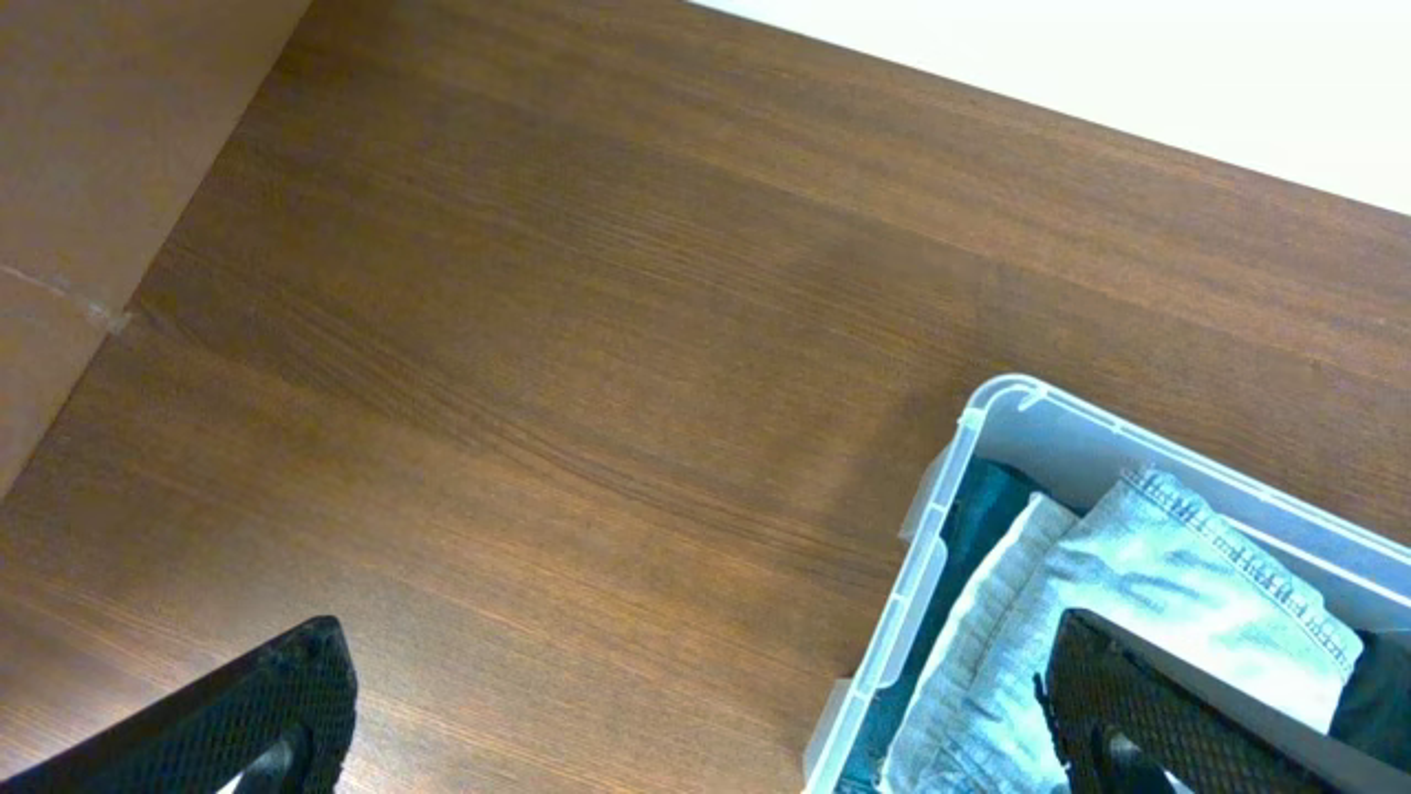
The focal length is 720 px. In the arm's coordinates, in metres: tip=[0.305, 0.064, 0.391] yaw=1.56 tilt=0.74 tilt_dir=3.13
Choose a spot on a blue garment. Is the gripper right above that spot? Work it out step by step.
Blue garment: pixel (1149, 563)
Spot straight below the gripper: (708, 616)
Offset right in the picture ≈ 0.233 m
Offset up in the picture ≈ 0.029 m
Picture right, in the arm's axes = (cos(yaw), sin(yaw)) = (cos(1.56), sin(1.56)) = (0.011, 1.000)
Picture up, in the arm's axes = (-sin(yaw), cos(yaw)) = (-1.000, 0.011)
Move = offset right * picture right + offset up * picture up = 0.233 * (0.011, 1.000) + 0.029 * (-1.000, 0.011) = (-0.026, 0.233) m
Goal = tip + move = (0.305, 0.064) + (-0.026, 0.233) = (0.279, 0.297) m
Distance to move = sqrt((-0.026)^2 + 0.233^2) = 0.234 m
Lined up (within 0.02 m)? 0.234 >= 0.02, so no
